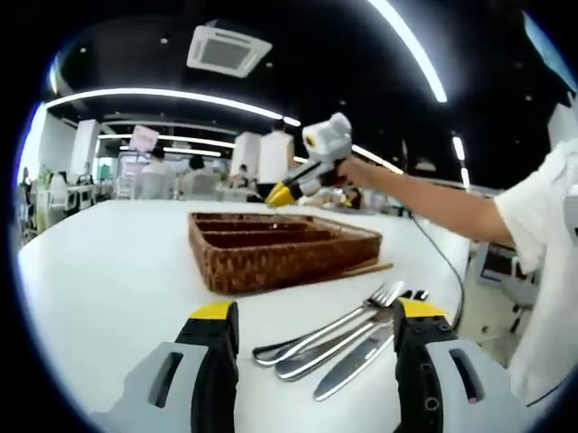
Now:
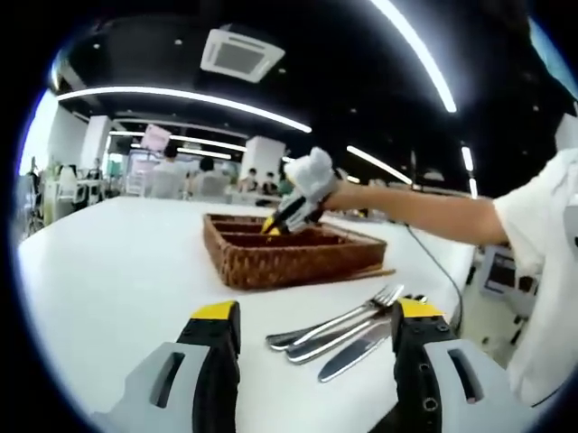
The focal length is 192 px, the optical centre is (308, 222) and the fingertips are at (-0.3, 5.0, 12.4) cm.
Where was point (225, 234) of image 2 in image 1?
[209, 233]
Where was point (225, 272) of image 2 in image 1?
[207, 276]
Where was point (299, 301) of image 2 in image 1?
[290, 304]
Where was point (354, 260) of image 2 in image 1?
[348, 255]
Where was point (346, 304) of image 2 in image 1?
[342, 305]
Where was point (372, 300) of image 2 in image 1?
[370, 300]
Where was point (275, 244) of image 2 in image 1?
[262, 242]
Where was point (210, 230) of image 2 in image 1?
[194, 231]
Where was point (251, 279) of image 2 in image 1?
[236, 281]
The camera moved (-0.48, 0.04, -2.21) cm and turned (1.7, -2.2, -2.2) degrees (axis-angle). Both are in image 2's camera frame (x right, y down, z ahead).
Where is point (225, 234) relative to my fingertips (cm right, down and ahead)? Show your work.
Match in image 1: (209, 233)
Lens distortion: small
Without the rotation = (209, 233) rotated by (-1.7, 2.2, 2.2) degrees = (218, 235)
Shift in x = 218 - 225 = -7 px, too small to triangulate
Depth: about 27.1 cm
Right of the camera: about -12.6 cm
Down from the camera: about 1.8 cm
From the fingertips = (right, down, depth) - fingertips = (-12.6, 1.8, 27.1) - (-0.3, 5.0, 12.4) = (-12.3, -3.2, 14.7) cm
Between the fingers? no
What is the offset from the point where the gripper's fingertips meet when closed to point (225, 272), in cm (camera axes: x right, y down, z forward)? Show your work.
Match in image 1: (207, 276)
Lens distortion: too large to triangulate
Depth: about 20.7 cm
Right of the camera: about -9.9 cm
Down from the camera: about 6.0 cm
From the fingertips = (right, down, depth) - fingertips = (-9.9, 6.0, 20.7) - (-0.3, 5.0, 12.4) = (-9.6, 1.0, 8.3) cm
Between the fingers? no
